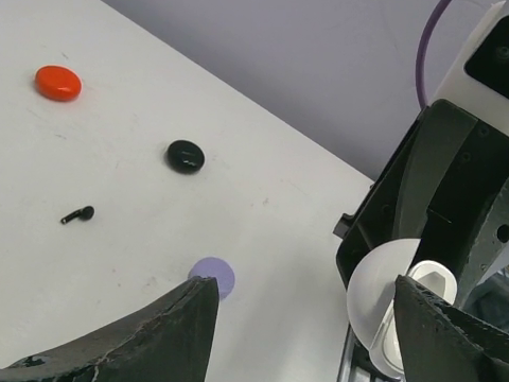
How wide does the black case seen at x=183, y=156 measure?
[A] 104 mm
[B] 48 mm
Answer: [B] 48 mm
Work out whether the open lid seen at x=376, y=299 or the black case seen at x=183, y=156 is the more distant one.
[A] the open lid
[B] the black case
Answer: [B] the black case
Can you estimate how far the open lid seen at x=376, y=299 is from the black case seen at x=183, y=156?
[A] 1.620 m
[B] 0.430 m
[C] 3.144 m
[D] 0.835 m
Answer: [B] 0.430 m
